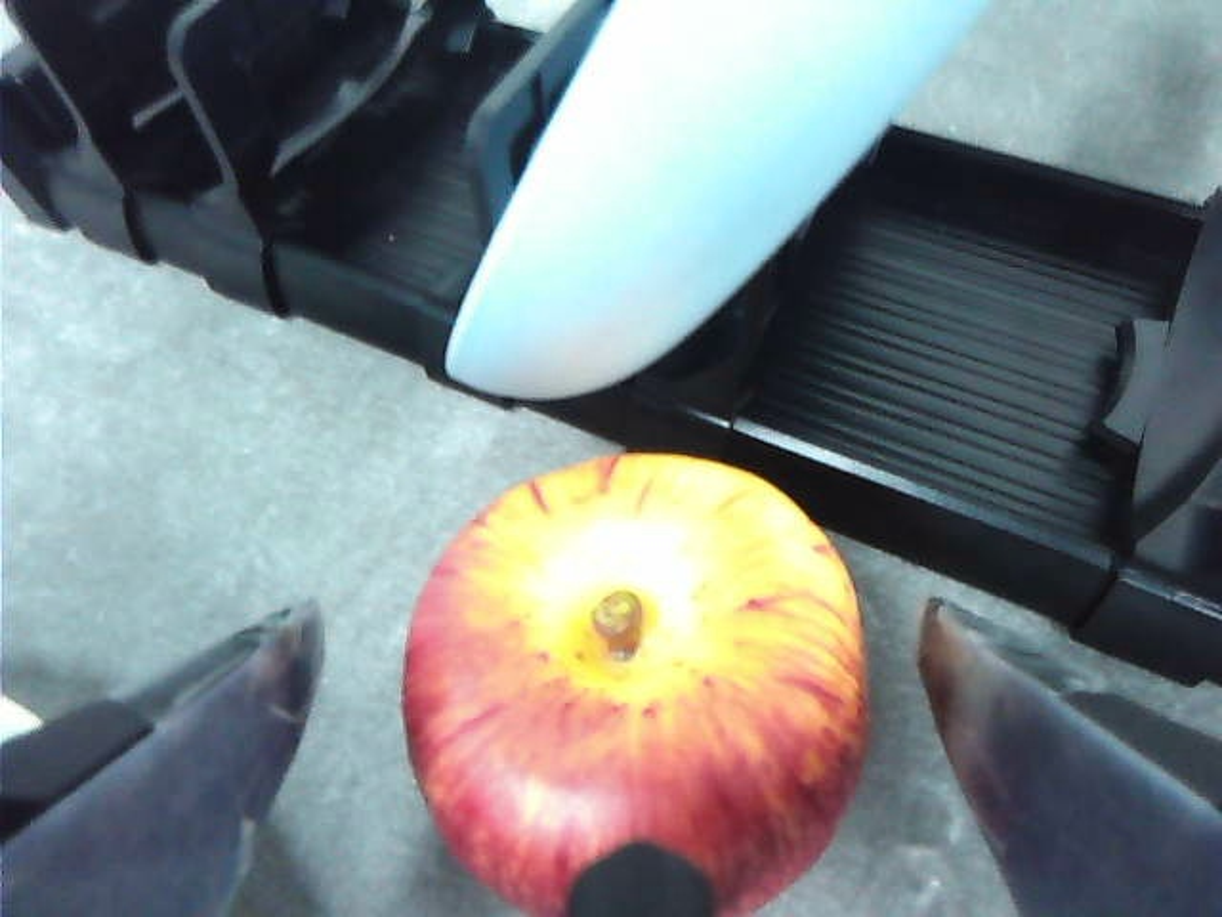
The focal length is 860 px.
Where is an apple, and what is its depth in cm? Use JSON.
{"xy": [634, 667], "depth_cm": 10.5}
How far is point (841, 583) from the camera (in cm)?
11.5
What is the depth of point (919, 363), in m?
0.201
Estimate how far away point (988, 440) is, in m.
0.189
